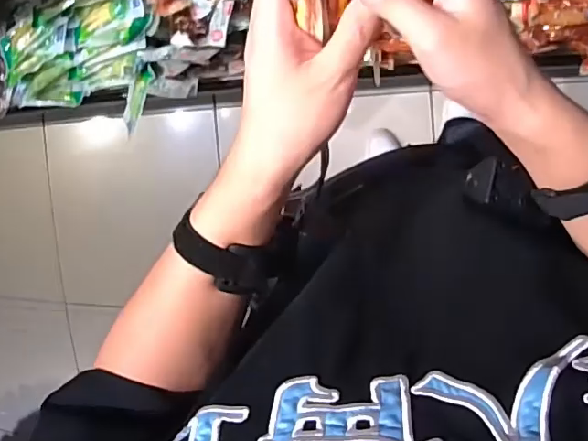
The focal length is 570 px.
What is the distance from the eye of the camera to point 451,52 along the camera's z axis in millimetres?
266

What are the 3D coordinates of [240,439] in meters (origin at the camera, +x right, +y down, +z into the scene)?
(-0.024, 0.103, 0.250)

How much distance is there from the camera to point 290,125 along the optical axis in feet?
0.99

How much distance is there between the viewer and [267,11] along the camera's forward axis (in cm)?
28.9

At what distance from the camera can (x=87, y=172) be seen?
184.1cm

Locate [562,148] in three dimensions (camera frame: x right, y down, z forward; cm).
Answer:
(15.0, -3.7, 28.9)

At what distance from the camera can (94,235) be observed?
1905mm

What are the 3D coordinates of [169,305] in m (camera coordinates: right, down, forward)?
(-0.078, 0.055, 0.350)

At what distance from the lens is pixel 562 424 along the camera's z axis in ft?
0.68

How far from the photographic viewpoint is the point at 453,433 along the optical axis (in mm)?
221

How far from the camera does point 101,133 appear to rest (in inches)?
74.01

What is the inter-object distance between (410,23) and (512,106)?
71 millimetres

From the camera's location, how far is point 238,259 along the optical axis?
1.126ft
